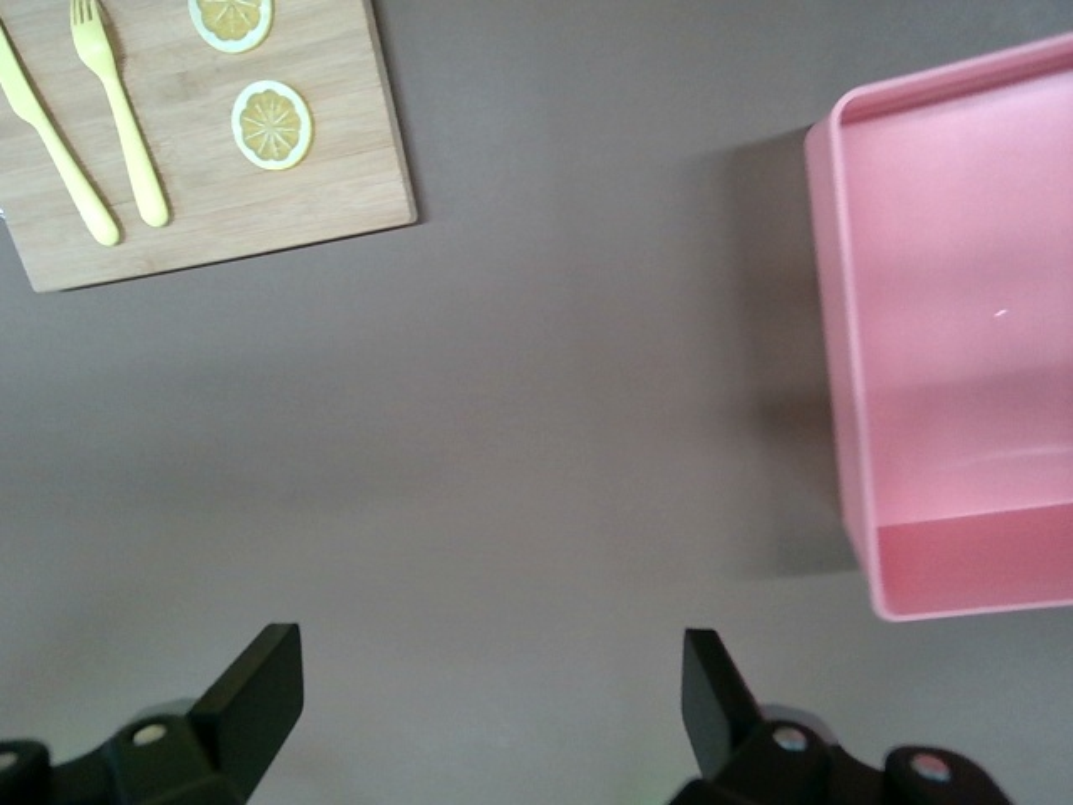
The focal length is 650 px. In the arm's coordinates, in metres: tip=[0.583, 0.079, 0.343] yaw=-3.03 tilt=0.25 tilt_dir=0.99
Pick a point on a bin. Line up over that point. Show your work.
Bin: pixel (941, 337)
Spot straight below the gripper: (593, 348)
Error right in the picture ≈ 0.243 m
Error up in the picture ≈ 0.013 m
Picture right, in the arm's axes = (cos(yaw), sin(yaw)) = (cos(-3.03), sin(-3.03)) = (-0.994, -0.111)
Picture up, in the arm's axes = (-sin(yaw), cos(yaw)) = (0.111, -0.994)
Move = error right × picture right + error up × picture up = 0.243 × (-0.994, -0.111) + 0.013 × (0.111, -0.994) = (-0.240, -0.040) m
Target = tip + move = (0.583, 0.079) + (-0.240, -0.040) = (0.343, 0.039) m
Distance to move = √((-0.240)² + (-0.040)²) = 0.243 m
Already lined up (within 0.02 m)? 0.243 ≥ 0.02, so no
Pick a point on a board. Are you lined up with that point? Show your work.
Board: pixel (337, 176)
Spot straight below the gripper: (593, 348)
Error right in the picture ≈ -0.182 m
Error up in the picture ≈ 0.126 m
Picture right, in the arm's axes = (cos(yaw), sin(yaw)) = (cos(-3.03), sin(-3.03)) = (-0.994, -0.111)
Picture up, in the arm's axes = (-sin(yaw), cos(yaw)) = (0.111, -0.994)
Move = error right × picture right + error up × picture up = -0.182 × (-0.994, -0.111) + 0.126 × (0.111, -0.994) = (0.195, -0.105) m
Target = tip + move = (0.583, 0.079) + (0.195, -0.105) = (0.778, -0.026) m
Distance to move = √(0.195² + (-0.105)²) = 0.221 m
Lined up (within 0.02 m)? 0.221 ≥ 0.02, so no
